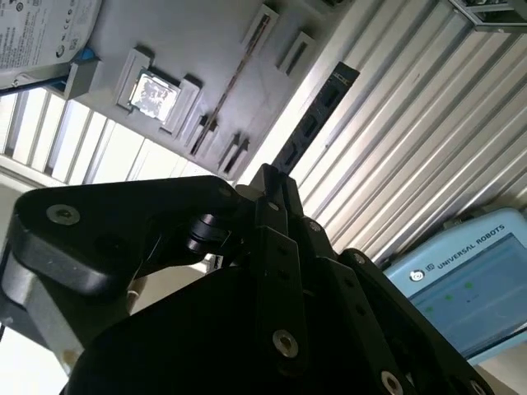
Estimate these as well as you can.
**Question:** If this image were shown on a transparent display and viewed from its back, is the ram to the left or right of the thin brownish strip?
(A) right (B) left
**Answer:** B

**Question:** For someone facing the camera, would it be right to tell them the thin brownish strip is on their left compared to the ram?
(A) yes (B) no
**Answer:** B

